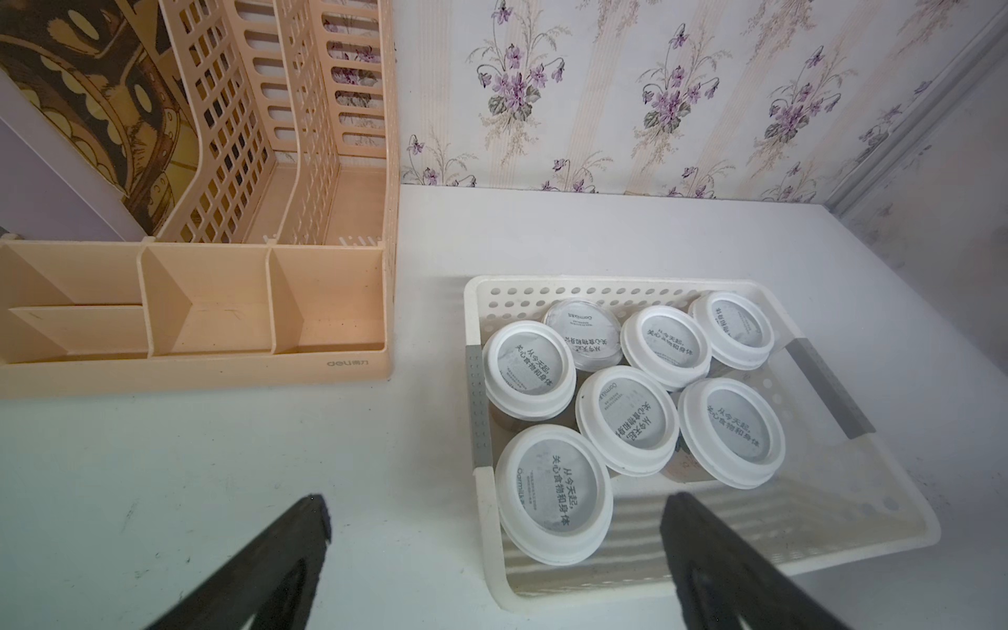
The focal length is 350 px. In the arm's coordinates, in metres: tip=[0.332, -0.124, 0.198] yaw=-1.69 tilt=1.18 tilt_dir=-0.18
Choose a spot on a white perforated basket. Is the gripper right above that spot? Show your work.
White perforated basket: pixel (600, 284)
Spot straight below the gripper: (453, 582)
Error right in the picture ≈ 0.110 m
Error up in the picture ≈ 0.200 m
Picture right, in the arm's axes = (cos(yaw), sin(yaw)) = (cos(-1.69), sin(-1.69)) = (-0.119, -0.993)
Picture up, in the arm's axes = (-sin(yaw), cos(yaw)) = (0.993, -0.119)
Move = error right × picture right + error up × picture up = 0.110 × (-0.119, -0.993) + 0.200 × (0.993, -0.119) = (0.186, -0.133) m
New position = tip + move = (0.332, -0.124) + (0.186, -0.133) = (0.518, -0.257) m
Length of the move = √(0.186² + (-0.133)²) = 0.229 m
Lined up (within 0.02 m)? 0.229 ≥ 0.02, so no
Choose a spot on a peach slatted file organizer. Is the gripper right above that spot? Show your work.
Peach slatted file organizer: pixel (218, 305)
Spot straight below the gripper: (453, 582)
Error right in the picture ≈ -0.212 m
Error up in the picture ≈ 0.171 m
Picture right, in the arm's axes = (cos(yaw), sin(yaw)) = (cos(-1.69), sin(-1.69)) = (-0.119, -0.993)
Picture up, in the arm's axes = (-sin(yaw), cos(yaw)) = (0.993, -0.119)
Move = error right × picture right + error up × picture up = -0.212 × (-0.119, -0.993) + 0.171 × (0.993, -0.119) = (0.195, 0.190) m
New position = tip + move = (0.332, -0.124) + (0.195, 0.190) = (0.527, 0.066) m
Length of the move = √(0.195² + 0.190²) = 0.272 m
Lined up (within 0.02 m)? 0.272 ≥ 0.02, so no
